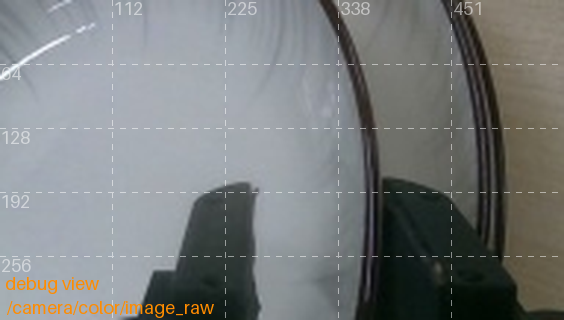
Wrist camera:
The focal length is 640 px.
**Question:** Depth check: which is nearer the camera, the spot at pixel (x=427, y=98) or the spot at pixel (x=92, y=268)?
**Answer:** The spot at pixel (x=427, y=98).

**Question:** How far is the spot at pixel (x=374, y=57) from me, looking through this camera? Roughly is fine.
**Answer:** 132 millimeters.

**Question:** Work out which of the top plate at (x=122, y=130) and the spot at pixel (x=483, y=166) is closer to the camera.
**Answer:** The spot at pixel (x=483, y=166).

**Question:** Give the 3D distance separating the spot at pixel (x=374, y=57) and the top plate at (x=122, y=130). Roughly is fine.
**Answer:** 87 millimeters.

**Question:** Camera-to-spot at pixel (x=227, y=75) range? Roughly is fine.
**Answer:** 171 millimeters.

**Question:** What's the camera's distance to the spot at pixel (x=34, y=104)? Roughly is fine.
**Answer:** 199 millimeters.

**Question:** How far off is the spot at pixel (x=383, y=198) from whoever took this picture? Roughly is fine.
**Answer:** 93 millimeters.

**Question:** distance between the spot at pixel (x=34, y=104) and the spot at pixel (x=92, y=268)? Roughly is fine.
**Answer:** 57 millimeters.

